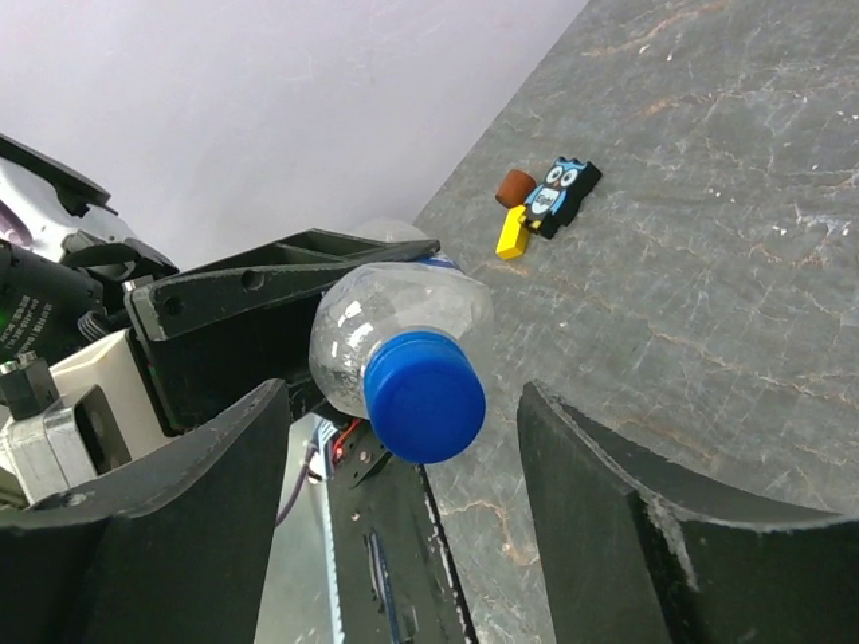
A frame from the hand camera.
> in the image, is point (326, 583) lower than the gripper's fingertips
Yep.
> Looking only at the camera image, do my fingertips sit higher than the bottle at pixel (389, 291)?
Nope.
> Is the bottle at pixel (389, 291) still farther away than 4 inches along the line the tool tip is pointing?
Nope.
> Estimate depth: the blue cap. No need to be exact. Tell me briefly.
6 inches or so.
